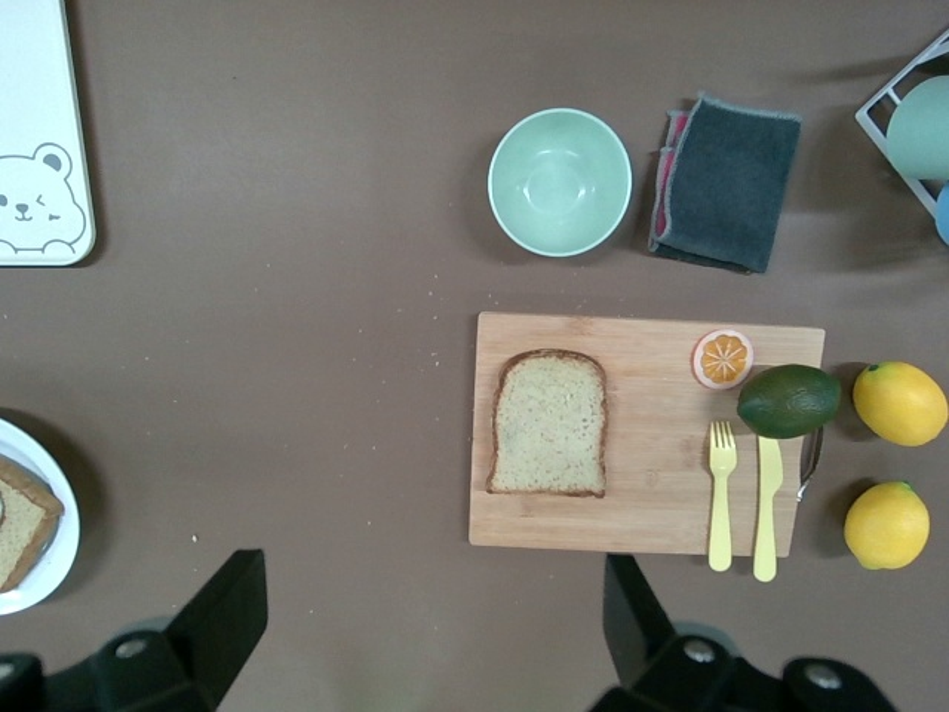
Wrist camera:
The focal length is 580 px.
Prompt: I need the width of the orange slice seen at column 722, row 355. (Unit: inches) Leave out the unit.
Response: 2.2

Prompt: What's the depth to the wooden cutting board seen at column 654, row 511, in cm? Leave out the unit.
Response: 57.4

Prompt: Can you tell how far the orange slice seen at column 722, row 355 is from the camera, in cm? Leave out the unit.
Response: 53.8

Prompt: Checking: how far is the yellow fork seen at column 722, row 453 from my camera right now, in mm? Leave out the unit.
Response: 549

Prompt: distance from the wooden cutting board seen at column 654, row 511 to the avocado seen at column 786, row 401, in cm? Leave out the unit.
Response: 16.8

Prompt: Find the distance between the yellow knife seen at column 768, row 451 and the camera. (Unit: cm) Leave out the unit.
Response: 55.4

